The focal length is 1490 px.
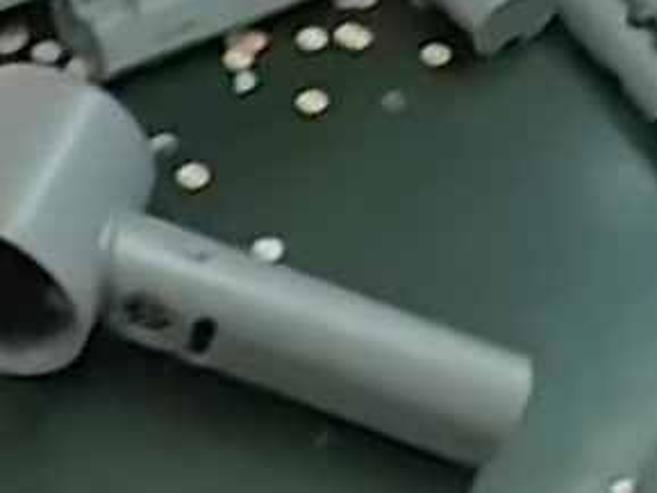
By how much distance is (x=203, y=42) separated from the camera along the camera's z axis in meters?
0.45

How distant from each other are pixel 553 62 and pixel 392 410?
162 mm

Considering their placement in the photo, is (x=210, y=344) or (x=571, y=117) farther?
(x=571, y=117)

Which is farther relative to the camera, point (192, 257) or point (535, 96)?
point (535, 96)

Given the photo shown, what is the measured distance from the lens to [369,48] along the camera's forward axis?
46.9cm

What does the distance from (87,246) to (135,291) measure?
0.02m

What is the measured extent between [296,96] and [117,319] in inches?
4.57

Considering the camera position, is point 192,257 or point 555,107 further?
point 555,107

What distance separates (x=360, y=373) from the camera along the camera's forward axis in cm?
35.5

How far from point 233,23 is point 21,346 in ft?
0.46

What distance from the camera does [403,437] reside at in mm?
368

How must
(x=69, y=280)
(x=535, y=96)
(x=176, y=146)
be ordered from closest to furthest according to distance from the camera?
1. (x=69, y=280)
2. (x=176, y=146)
3. (x=535, y=96)

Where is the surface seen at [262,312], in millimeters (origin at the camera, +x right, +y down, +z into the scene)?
(-15, 15, 352)

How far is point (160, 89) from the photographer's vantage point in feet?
1.47

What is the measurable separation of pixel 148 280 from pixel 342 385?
0.05 meters

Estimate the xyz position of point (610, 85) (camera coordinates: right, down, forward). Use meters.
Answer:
(0.085, -0.048, 0.473)

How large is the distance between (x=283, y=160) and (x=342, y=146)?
0.064ft

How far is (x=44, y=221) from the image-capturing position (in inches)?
13.51

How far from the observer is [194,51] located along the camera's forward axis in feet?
1.50

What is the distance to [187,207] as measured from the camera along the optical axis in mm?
424

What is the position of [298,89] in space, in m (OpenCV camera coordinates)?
(-0.009, -0.047, 0.453)

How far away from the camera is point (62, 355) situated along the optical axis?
1.157ft

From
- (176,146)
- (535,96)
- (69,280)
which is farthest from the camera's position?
(535,96)
